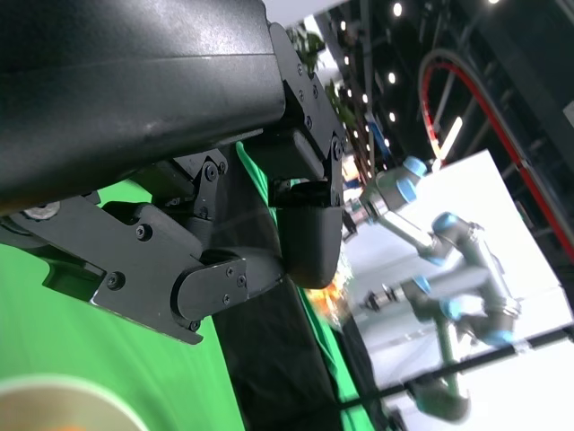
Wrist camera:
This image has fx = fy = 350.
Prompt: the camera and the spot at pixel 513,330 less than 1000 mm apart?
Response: No

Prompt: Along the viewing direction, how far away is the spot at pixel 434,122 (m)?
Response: 4.996 m

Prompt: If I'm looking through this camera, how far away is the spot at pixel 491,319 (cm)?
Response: 154.5 cm

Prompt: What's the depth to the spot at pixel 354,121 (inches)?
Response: 211.2 in

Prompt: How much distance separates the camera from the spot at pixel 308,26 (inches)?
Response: 146.4 in

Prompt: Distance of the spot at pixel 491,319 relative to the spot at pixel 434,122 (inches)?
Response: 159.6 in

